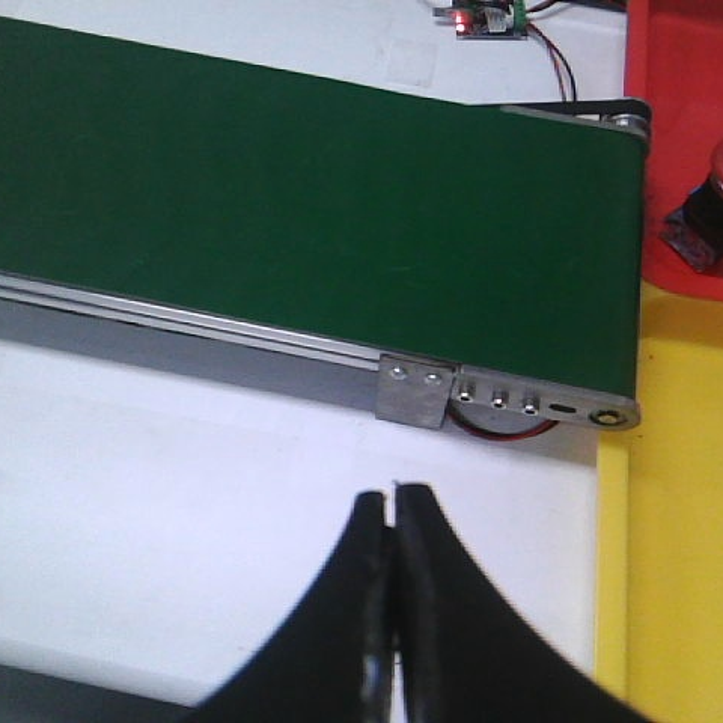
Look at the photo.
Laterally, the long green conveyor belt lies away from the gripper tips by 7.0cm left.
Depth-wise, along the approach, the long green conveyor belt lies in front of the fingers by 25.2cm.
